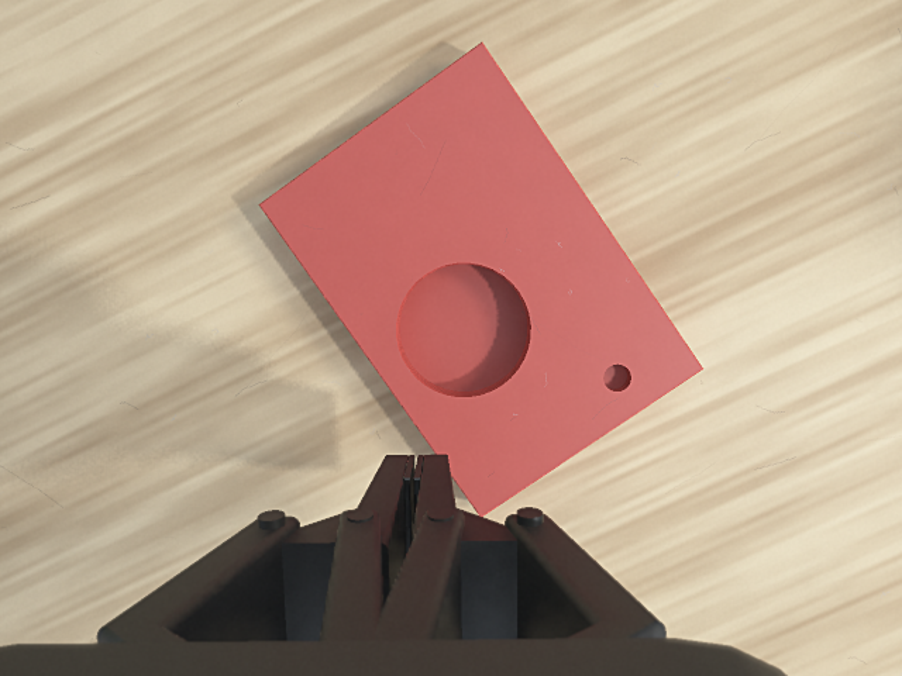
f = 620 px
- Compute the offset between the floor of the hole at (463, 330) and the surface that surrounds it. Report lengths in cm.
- 1 centimeter
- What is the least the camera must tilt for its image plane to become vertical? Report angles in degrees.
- 85 deg
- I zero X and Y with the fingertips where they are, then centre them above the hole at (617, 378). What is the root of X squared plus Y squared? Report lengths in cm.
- 6 centimeters
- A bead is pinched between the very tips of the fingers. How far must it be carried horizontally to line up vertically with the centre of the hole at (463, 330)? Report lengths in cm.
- 4 centimeters
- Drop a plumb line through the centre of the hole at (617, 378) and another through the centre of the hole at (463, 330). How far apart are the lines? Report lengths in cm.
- 4 centimeters
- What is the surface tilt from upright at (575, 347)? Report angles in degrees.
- 90 deg
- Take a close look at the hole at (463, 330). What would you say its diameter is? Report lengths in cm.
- 4 centimeters
